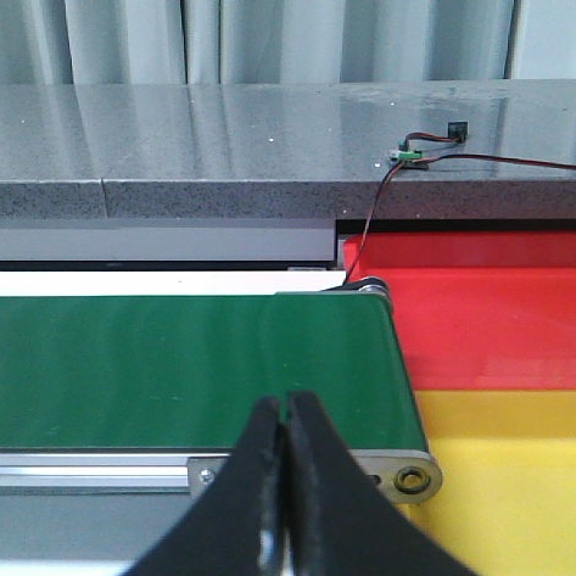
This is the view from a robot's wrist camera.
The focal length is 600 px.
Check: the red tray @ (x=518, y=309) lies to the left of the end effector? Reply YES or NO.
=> NO
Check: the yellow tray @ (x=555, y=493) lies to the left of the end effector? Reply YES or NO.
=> NO
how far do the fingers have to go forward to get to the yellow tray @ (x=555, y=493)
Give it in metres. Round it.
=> 0.17 metres ahead.
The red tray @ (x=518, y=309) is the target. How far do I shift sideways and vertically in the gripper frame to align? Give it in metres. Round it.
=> Go 0.20 metres right and 0.14 metres down.
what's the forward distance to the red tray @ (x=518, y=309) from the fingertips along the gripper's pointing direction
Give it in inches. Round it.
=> I'd say 15 inches.
